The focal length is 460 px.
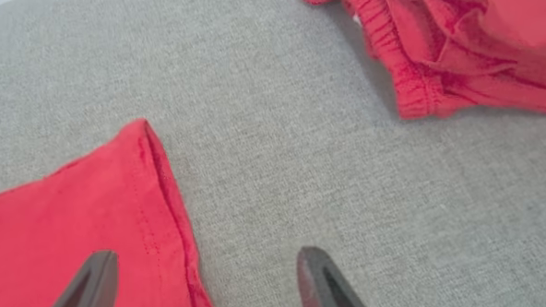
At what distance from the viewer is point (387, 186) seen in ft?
0.703

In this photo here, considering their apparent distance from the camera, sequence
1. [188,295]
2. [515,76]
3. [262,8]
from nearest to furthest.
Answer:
[188,295], [515,76], [262,8]

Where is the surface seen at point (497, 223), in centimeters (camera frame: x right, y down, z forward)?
(9.4, 3.0, 20.1)

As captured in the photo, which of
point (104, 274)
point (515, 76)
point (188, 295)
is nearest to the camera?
point (104, 274)

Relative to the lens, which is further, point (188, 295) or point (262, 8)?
point (262, 8)

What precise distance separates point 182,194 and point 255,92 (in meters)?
0.072

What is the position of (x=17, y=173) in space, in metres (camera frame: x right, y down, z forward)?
(-0.138, 0.009, 0.236)

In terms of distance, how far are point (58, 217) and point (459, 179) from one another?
189 millimetres

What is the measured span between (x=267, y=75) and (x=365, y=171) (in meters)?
0.082

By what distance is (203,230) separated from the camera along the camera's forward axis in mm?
205

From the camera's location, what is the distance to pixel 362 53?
0.269 m

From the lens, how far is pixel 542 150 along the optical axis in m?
0.223

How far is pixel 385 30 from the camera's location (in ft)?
0.759

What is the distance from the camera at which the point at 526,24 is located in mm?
196

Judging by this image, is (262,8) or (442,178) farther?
(262,8)

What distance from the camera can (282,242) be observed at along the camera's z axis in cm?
19.9

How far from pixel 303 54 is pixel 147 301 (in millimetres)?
162

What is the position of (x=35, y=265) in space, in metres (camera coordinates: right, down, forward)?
(-0.112, 0.051, 0.198)

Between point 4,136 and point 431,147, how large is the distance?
231 millimetres

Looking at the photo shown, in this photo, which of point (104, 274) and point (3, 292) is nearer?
point (104, 274)

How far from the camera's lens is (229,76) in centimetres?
26.8

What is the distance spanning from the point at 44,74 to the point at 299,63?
160 mm

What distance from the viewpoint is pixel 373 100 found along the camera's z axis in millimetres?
247
